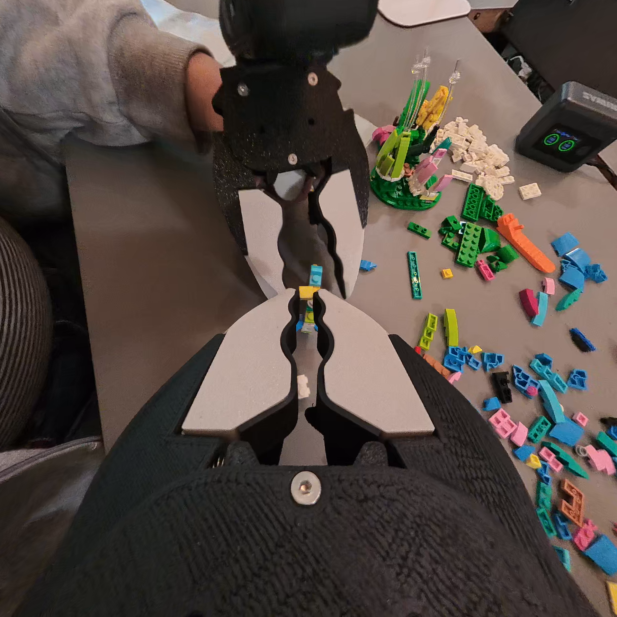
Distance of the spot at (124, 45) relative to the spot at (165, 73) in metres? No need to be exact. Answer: 0.03 m.
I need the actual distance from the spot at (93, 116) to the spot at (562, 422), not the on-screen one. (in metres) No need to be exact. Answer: 0.45 m.
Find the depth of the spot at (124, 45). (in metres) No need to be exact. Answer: 0.18 m.
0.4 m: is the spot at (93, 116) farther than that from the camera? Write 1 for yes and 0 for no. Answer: 0
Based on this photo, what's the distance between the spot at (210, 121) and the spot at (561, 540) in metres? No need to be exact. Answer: 0.40 m.
